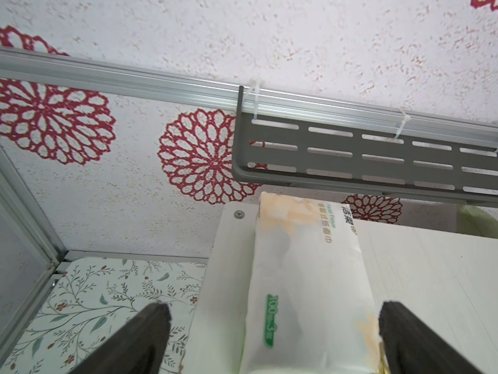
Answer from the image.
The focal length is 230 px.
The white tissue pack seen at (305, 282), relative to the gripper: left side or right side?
Right.
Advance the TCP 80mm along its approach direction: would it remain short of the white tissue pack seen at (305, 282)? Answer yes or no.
No.
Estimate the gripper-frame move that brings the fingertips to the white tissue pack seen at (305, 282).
16mm right, then 30mm down, then 41mm forward.
